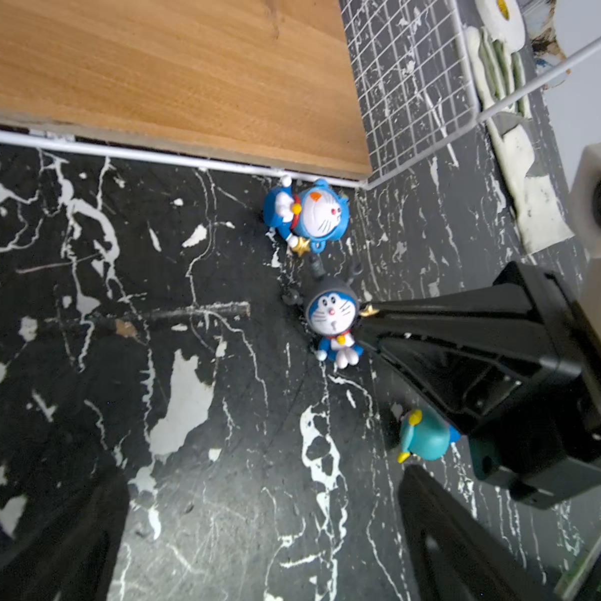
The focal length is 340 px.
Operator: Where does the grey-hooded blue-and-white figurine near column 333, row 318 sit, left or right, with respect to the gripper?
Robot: right
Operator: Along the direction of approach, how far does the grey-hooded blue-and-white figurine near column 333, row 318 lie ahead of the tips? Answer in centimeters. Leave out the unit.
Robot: 7.9
